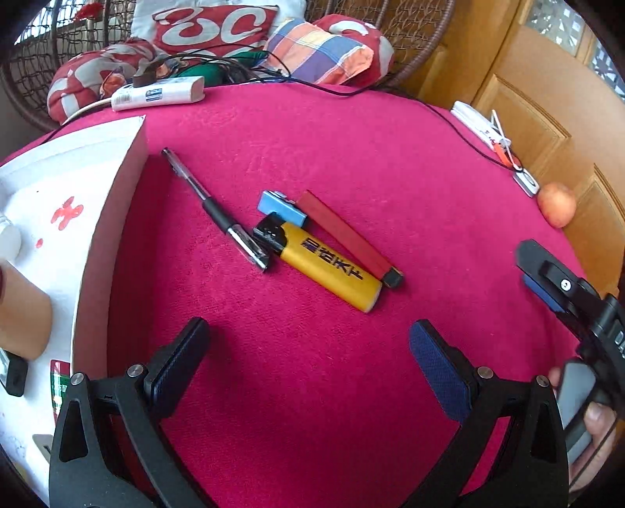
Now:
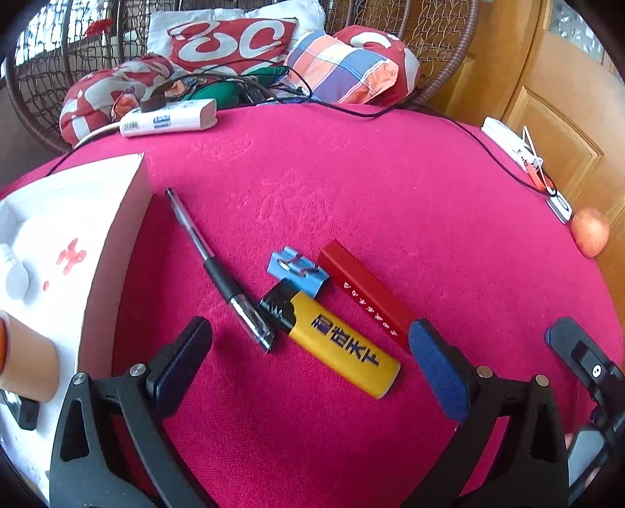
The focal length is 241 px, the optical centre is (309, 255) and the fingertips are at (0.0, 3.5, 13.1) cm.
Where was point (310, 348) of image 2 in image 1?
[301, 266]
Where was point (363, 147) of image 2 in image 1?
[339, 120]
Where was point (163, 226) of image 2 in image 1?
[159, 181]
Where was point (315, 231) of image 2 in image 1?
[298, 180]
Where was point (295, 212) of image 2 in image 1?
[280, 166]
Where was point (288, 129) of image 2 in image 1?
[271, 103]
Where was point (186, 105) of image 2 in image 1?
[177, 81]
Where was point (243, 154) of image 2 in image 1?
[230, 122]
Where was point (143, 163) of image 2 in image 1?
[144, 124]
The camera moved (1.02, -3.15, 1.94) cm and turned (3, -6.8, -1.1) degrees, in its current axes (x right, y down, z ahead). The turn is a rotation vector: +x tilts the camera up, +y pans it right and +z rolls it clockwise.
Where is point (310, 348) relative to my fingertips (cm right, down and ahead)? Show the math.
Same point in image 1: (301, 266)
Lens distortion: small
Without the rotation = (301, 266) rotated by (-3, 6.8, 1.1) degrees = (329, 279)
Parallax in y = 279 − 348 = -69 px
Pixels from centre = 279 − 255 = 24 px
Depth = (focal length × move down − pixels from centre × move ahead) ÷ parallax = (241 × (-3.15) − 24 × 1.94) ÷ (-69) = (-759.15 − 46.56) ÷ (-69) = -805.71 ÷ (-69) = 11.7 cm
Right of the camera ≈ 0.1 cm
Down from the camera ≈ 4.7 cm
From the fingertips = (right, down, depth) − fingertips = (0.1, 4.7, 11.7) − (0.0, 3.5, 13.1) = (0.1, 1.2, -1.4) cm
Between the fingers? yes
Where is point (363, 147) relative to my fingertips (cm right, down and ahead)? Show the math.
Same point in image 1: (339, 120)
Lens distortion: too large to triangulate
Depth ≈ 23.6 cm
Right of the camera ≈ 5.8 cm
Down from the camera ≈ -11.6 cm
From the fingertips = (right, down, depth) − fingertips = (5.8, -11.6, 23.6) − (0.0, 3.5, 13.1) = (5.8, -15.1, 10.5) cm
Between the fingers? no
